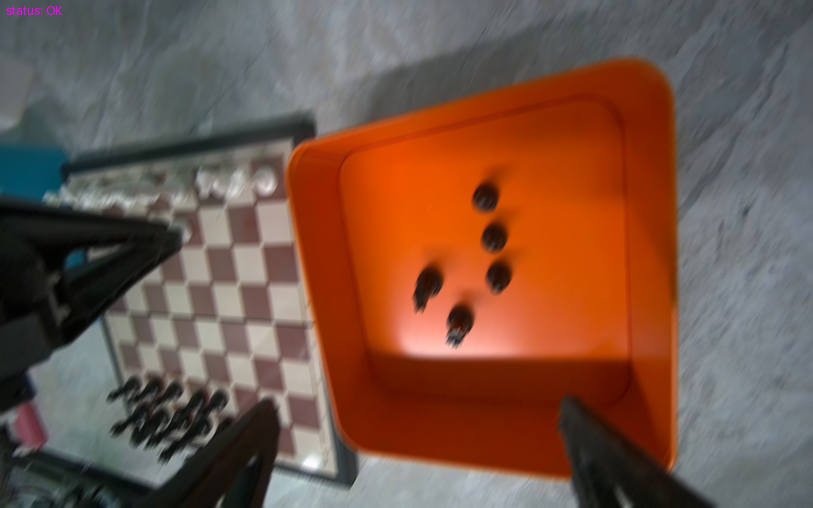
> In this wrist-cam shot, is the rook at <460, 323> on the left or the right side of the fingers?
right
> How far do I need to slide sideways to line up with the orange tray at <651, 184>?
right: 0.107 m
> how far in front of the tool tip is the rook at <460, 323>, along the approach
0.089 m
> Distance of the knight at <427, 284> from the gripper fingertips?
0.101 m
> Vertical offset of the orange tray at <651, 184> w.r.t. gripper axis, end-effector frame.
up: 0.054 m
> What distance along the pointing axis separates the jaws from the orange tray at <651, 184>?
0.065 m
